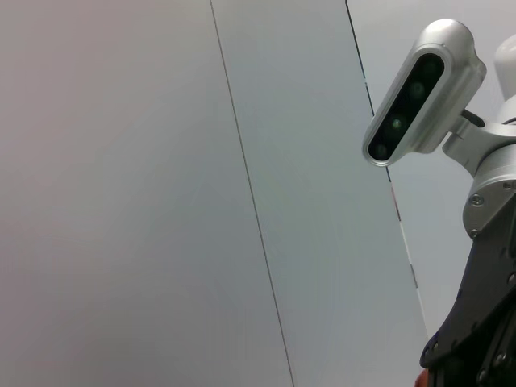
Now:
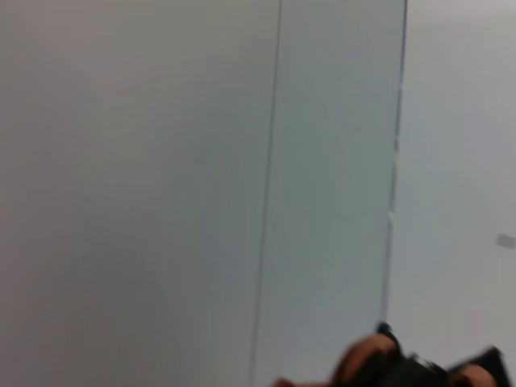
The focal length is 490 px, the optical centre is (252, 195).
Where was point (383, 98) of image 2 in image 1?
[352, 106]
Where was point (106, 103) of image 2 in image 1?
[65, 196]
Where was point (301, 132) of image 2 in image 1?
[278, 163]
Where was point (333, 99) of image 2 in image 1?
[301, 121]
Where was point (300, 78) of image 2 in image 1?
[261, 111]
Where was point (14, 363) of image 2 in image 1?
out of view
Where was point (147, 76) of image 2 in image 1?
[101, 156]
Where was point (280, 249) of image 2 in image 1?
[290, 287]
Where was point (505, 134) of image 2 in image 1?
[483, 106]
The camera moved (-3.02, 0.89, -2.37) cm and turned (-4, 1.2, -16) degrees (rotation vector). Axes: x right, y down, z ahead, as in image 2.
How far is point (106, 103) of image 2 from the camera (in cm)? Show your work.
In image 1: (65, 196)
Lens distortion: small
Without the rotation = (65, 196) rotated by (4, -1.2, 16) degrees = (64, 108)
Shift in x = 64 - 106 = -42 px
Pixels from centre = 64 - 252 = -188 px
Depth = (focal length × move right - pixels from centre × move ahead) / shift = (490 × (-3.02) - (-188) × (-2.37)) / (-42) = (-1479.8 - 445.56) / (-42) = -1925.36 / (-42) = 45.8 cm
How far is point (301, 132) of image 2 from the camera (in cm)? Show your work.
In image 1: (278, 163)
Lens distortion: small
Without the rotation = (278, 163) rotated by (4, -1.2, 16) degrees = (281, 136)
Shift in x = 281 - 301 = -20 px
Pixels from centre = 281 - 252 = 29 px
Depth = (focal length × move right - pixels from centre × move ahead) / shift = (490 × (-3.02) - 29 × (-2.37)) / (-20) = (-1479.8 - (-68.73)) / (-20) = -1411.07 / (-20) = 70.6 cm
